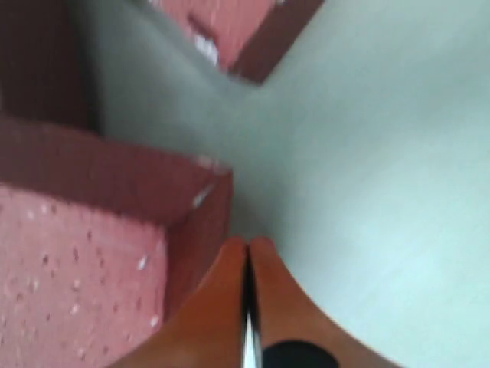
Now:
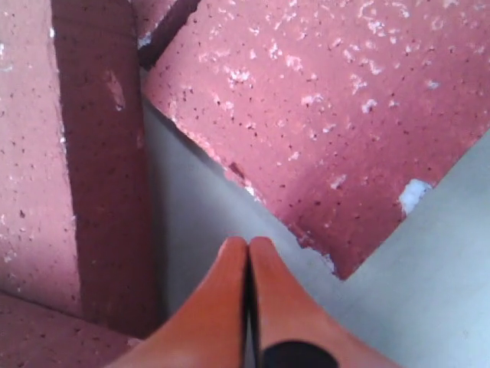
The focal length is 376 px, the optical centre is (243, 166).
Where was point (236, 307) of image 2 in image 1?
on the gripper
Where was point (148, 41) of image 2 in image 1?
out of view
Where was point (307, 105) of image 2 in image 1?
out of view
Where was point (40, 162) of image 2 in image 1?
out of view
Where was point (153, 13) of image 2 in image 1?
out of view
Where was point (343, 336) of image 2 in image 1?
on the gripper
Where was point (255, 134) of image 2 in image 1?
out of view
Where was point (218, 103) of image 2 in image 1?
out of view
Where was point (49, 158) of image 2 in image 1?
out of view
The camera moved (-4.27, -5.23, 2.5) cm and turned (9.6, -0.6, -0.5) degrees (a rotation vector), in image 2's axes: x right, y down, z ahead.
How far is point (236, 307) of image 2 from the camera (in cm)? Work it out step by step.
Same point in image 1: it moves with the camera, so can't triangulate
Depth by eye ≈ 7.8 cm
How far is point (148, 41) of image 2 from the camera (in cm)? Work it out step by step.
Same point in image 1: out of view, so can't triangulate
Depth by eye ≈ 17.2 cm
